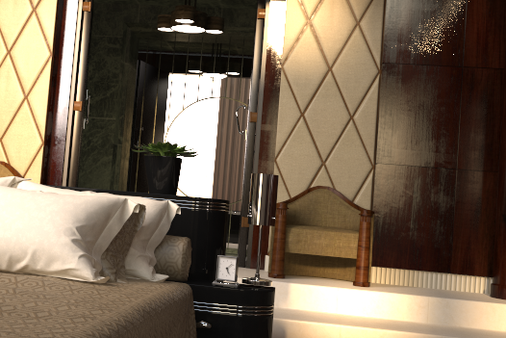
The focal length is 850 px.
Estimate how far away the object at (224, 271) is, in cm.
288.9
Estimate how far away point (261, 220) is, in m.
2.95
